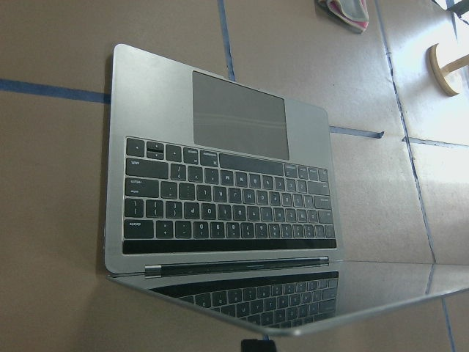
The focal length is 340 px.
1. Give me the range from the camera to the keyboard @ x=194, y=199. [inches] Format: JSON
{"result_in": 13.5}
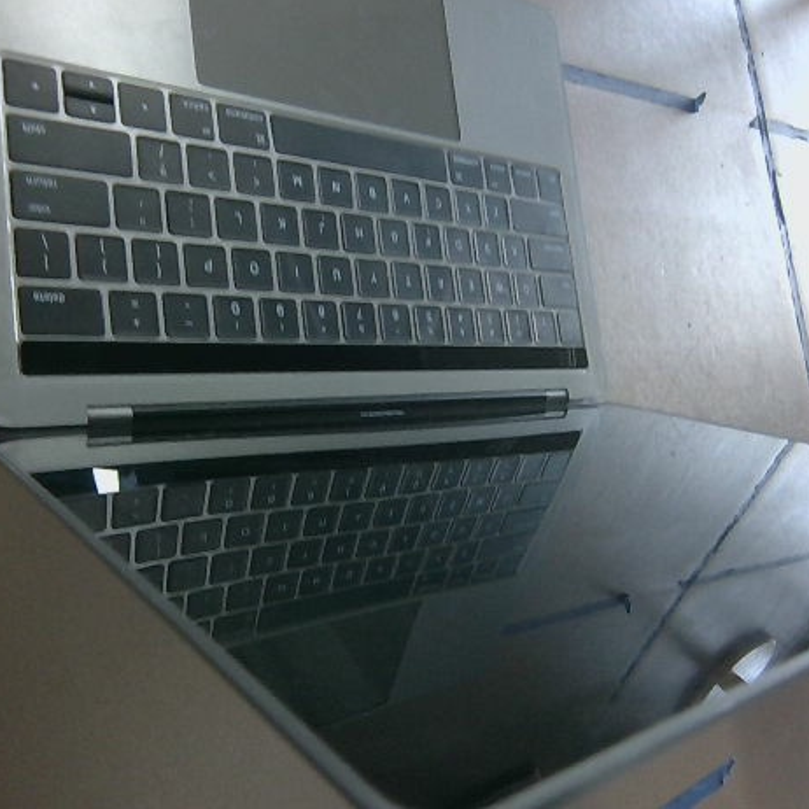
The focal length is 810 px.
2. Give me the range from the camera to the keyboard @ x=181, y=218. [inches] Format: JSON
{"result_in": 11.7}
